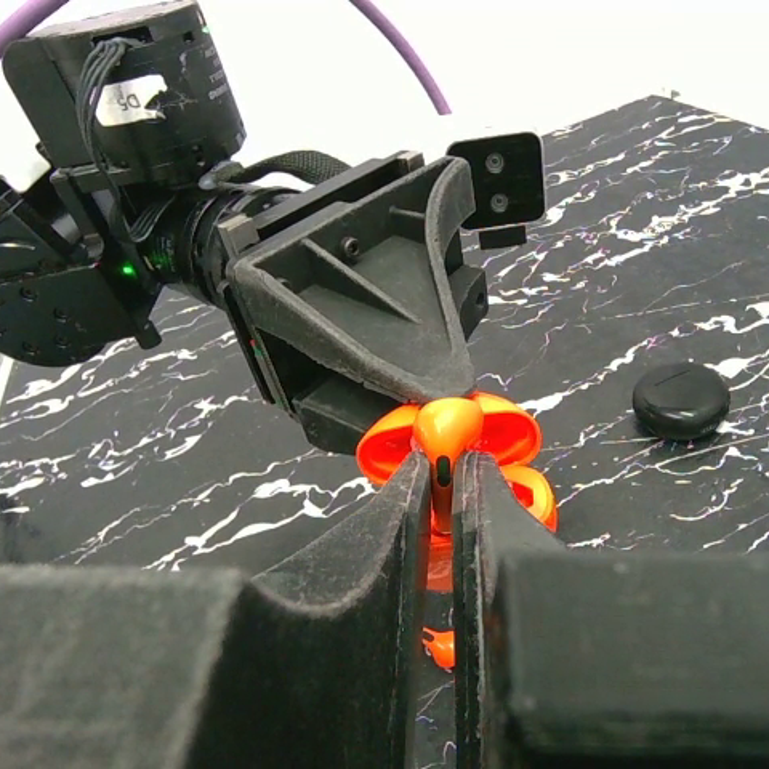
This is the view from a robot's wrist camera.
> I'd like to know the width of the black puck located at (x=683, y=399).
About 4.7 centimeters across.
